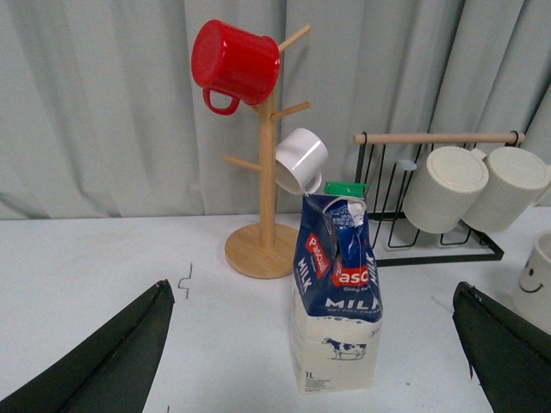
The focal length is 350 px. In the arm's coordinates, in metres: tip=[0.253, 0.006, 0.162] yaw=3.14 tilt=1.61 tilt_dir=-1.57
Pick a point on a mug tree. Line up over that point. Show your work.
Mug tree: at (268, 171)
Going straight down, the gripper lands: below the picture
Offset right in the picture ≈ -0.014 m
Offset up in the picture ≈ 0.335 m
Picture right, in the arm's axes = (cos(yaw), sin(yaw)) = (cos(3.14), sin(3.14)) = (-1.000, 0.002)
Picture up, in the arm's axes = (-sin(yaw), cos(yaw)) = (-0.002, -1.000)
Move = offset right * picture right + offset up * picture up = -0.014 * (-1.000, 0.002) + 0.335 * (-0.002, -1.000) = (0.013, -0.335) m
Target = tip + move = (0.253, 0.006) + (0.013, -0.335) = (0.266, -0.329) m
Length of the move = sqrt(0.013^2 + (-0.335)^2) = 0.335 m
Lined up to begin with (within 0.02 m)? 0.335 >= 0.02, so no
